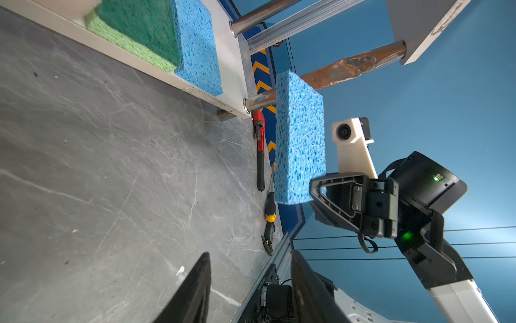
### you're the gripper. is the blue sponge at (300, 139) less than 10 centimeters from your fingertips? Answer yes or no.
no

